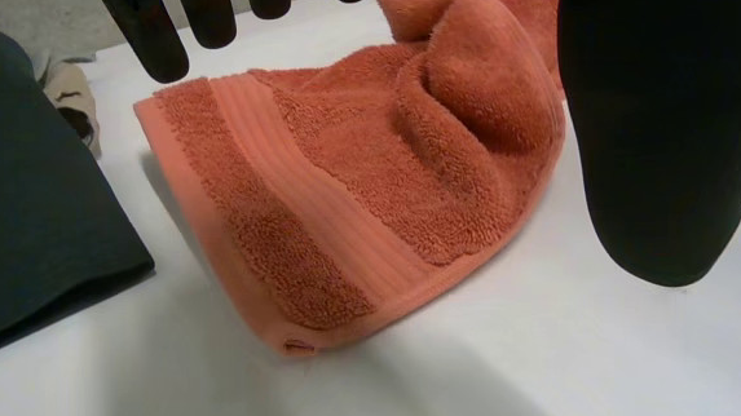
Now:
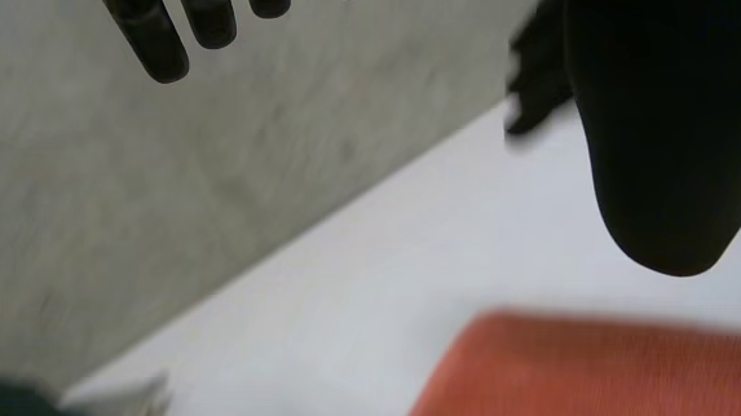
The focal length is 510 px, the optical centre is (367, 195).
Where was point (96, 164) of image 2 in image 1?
out of view
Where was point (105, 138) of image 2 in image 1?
out of view
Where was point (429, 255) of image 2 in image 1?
[363, 23]
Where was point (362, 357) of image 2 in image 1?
[268, 67]
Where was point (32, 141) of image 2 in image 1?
out of view
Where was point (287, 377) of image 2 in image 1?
[200, 72]
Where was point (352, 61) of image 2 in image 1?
out of view
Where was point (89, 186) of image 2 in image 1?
out of view
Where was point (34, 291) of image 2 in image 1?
out of view
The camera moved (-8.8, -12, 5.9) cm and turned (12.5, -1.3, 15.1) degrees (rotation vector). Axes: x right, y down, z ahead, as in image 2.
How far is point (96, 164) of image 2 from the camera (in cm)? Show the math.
Match in image 1: out of view, so can't triangulate
Depth by eye ≈ 56.7 cm
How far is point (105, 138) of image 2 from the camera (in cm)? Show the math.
Match in image 1: out of view, so can't triangulate
Depth by eye ≈ 57.0 cm
